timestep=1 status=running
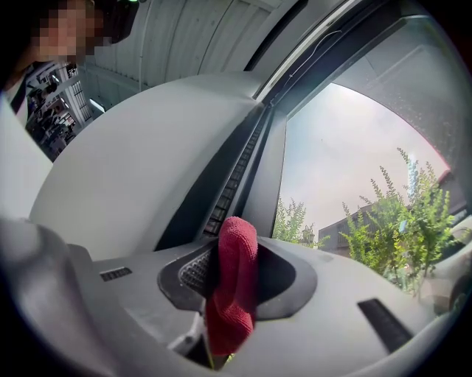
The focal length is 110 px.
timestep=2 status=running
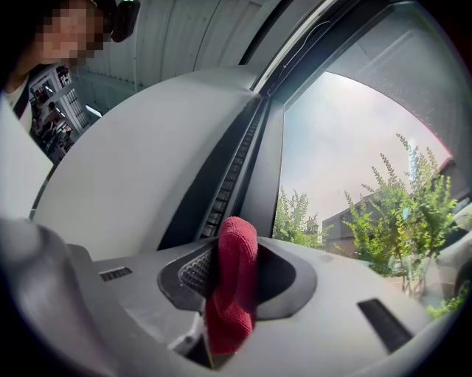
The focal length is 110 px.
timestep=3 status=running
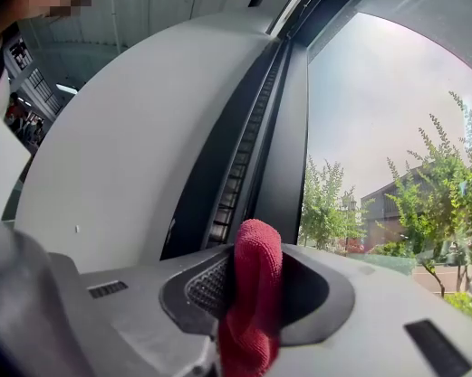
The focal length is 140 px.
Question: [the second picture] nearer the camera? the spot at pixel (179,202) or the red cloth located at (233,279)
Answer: Closer: the red cloth located at (233,279)

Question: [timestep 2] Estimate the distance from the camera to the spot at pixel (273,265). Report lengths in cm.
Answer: Close to 6.7cm.

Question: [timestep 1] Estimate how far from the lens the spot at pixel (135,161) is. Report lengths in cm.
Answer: Looks like 12.5cm.

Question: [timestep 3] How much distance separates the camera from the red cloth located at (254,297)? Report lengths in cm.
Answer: Approximately 7.9cm.

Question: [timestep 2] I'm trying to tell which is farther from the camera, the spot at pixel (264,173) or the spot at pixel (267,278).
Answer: The spot at pixel (264,173) is further away.

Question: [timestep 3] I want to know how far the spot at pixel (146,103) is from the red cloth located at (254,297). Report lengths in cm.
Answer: Estimated: 24.3cm.

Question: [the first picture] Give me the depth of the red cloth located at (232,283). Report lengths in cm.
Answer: It's roughly 7.7cm from the lens.

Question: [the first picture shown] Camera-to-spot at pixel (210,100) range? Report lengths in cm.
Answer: Around 26.0cm.

